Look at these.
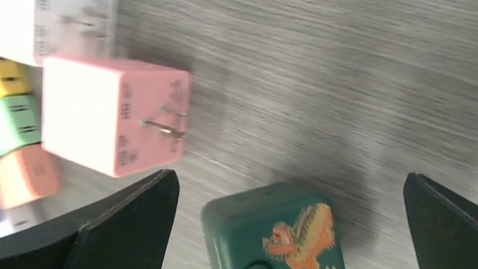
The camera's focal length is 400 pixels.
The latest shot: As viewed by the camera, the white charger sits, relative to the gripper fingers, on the left.
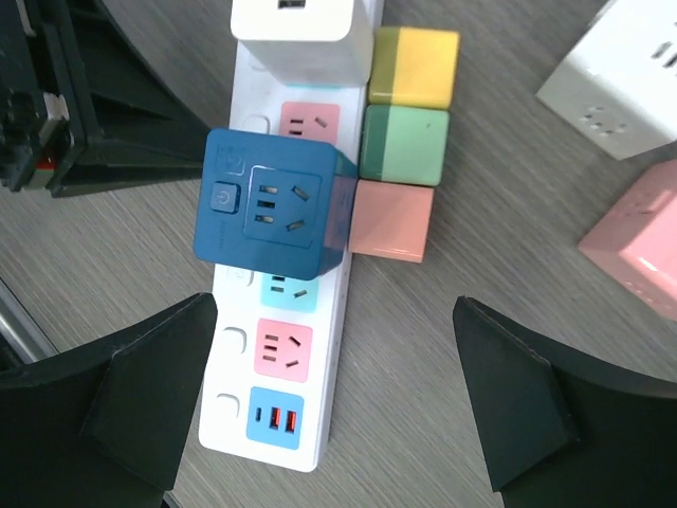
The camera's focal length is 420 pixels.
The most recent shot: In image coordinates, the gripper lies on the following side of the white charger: left.
